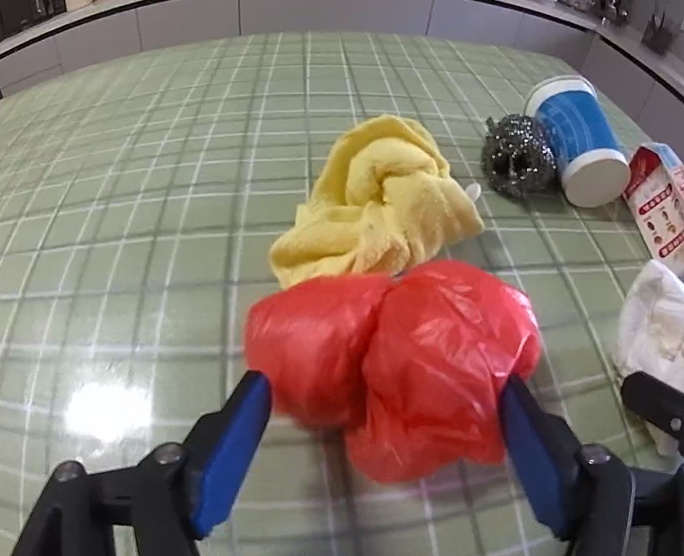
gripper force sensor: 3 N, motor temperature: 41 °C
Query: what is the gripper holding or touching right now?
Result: a crumpled red plastic bag
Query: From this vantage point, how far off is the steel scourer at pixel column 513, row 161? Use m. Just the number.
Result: 0.197
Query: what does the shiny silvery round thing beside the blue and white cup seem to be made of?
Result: thin curly metal strands
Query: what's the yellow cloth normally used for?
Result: it's normally used for wiping and cleaning surfaces.
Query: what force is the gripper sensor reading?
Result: the gripper force sensor reads 3 N.
